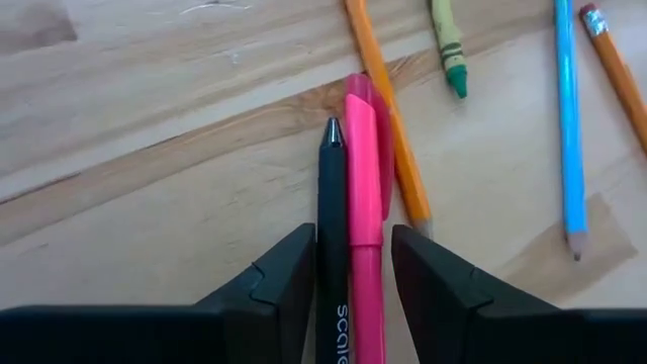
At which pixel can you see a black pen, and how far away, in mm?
(331,243), 90 mm

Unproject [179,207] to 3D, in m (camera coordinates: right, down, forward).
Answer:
(-0.040, 0.006, 0.089)

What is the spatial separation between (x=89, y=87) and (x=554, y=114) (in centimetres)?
15.9

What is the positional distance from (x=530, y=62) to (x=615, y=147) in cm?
4.7

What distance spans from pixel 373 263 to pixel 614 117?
0.404 ft

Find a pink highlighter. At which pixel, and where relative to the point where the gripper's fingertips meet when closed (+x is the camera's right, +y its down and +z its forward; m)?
(366,212), offset (0.001, -0.011, -0.018)

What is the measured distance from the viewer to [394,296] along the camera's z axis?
3.77 inches

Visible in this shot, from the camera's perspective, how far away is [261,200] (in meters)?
0.094

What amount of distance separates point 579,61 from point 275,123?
0.132 meters

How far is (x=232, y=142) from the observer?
96 millimetres

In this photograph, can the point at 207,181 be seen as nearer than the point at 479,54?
Yes

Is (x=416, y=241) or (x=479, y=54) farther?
(x=479, y=54)

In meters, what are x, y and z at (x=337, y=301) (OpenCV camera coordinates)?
(0.003, 0.031, 0.086)

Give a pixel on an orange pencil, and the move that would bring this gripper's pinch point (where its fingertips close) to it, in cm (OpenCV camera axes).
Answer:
(402,154), offset (1.4, -2.9, -0.6)

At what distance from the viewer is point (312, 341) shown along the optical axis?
0.089 metres

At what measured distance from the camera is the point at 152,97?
95 millimetres

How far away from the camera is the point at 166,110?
0.095 m

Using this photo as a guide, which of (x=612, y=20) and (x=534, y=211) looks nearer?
(x=534, y=211)

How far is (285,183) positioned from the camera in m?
0.097

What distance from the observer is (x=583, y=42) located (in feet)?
0.459
